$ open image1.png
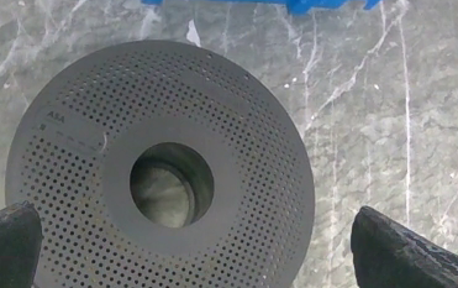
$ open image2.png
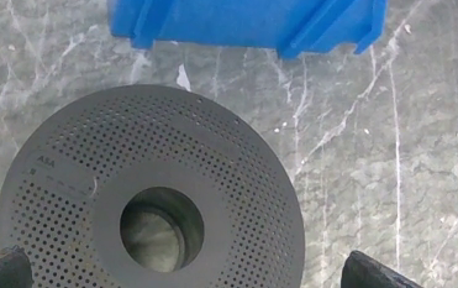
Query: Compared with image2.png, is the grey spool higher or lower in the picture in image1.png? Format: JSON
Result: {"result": "higher"}
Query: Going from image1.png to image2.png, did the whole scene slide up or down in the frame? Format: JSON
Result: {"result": "down"}
